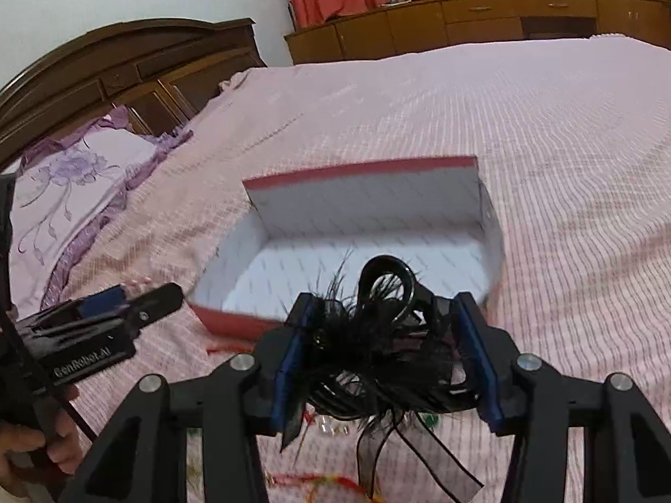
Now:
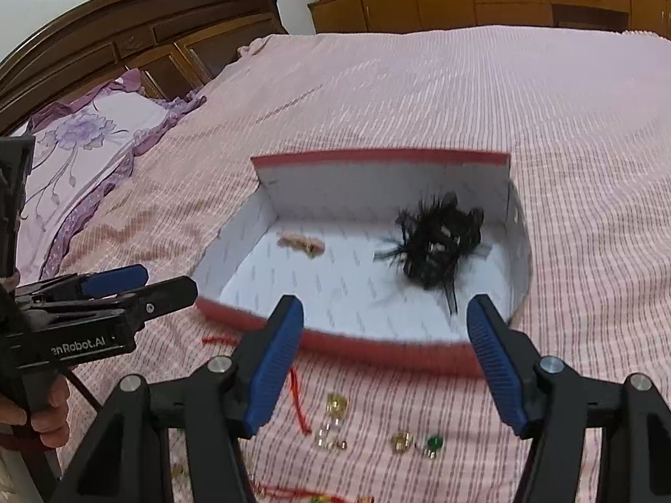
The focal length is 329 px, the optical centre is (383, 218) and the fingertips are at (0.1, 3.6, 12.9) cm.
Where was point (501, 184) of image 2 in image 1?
[472, 185]
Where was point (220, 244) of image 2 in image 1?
[218, 262]
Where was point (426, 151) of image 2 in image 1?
[400, 161]
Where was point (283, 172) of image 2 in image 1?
[272, 193]
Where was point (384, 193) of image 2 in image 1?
[367, 205]
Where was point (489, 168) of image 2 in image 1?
[459, 171]
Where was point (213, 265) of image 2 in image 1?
[213, 282]
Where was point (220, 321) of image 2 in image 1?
[222, 331]
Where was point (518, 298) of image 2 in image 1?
[496, 285]
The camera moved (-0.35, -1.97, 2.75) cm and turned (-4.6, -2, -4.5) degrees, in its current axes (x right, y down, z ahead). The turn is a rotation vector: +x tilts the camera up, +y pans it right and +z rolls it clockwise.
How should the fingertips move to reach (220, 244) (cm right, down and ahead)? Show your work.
In image 1: (218, 262)
Lens distortion: large, but it mostly cancels out here
With the camera's turn undone = (218, 262) rotated by (4.6, 2, 4.5) degrees = (231, 223)
Shift in y = 223 - 244 = -21 px
Pixels from centre = 223 - 218 = 5 px
Depth = (focal length * move down - pixels from centre * move ahead) / shift = (329 * (-1.97) - 5 * 2.75) / (-21) = (-648.13 - 13.75) / (-21) = -661.88 / (-21) = 31.5 cm
Right of the camera ≈ -17.2 cm
Down from the camera ≈ 2.8 cm
Offset = (right, down, depth) - fingertips = (-17.2, 2.8, 31.5) - (0.1, 3.6, 12.9) = (-17.3, -0.8, 18.6) cm
If I closed now, would that point be between the fingertips? no
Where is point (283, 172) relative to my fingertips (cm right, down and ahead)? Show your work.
In image 1: (272, 193)
Lens distortion: small
With the camera's turn undone = (272, 193) rotated by (4.6, 2, 4.5) degrees = (287, 158)
Shift in y = 158 - 172 = -14 px
Pixels from centre = 158 - 218 = -60 px
Depth = (focal length * move down - pixels from centre * move ahead) / shift = (329 * (-1.97) - (-60) * 2.75) / (-14) = (-648.13 - (-165)) / (-14) = -483.13 / (-14) = 34.5 cm
Right of the camera ≈ -11.0 cm
Down from the camera ≈ -5.0 cm
Offset = (right, down, depth) - fingertips = (-11.0, -5.0, 34.5) - (0.1, 3.6, 12.9) = (-11.1, -8.6, 21.6) cm
If I closed now, would that point be between the fingertips? no
